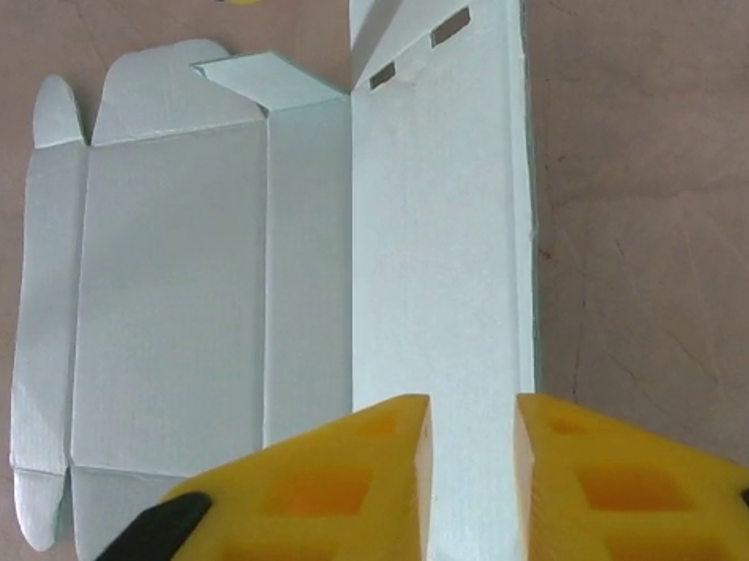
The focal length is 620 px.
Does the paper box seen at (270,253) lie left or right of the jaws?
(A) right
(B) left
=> (B)
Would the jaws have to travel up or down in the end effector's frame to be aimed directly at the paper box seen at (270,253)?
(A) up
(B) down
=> (B)
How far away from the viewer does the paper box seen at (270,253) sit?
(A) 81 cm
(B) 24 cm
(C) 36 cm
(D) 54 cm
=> (B)
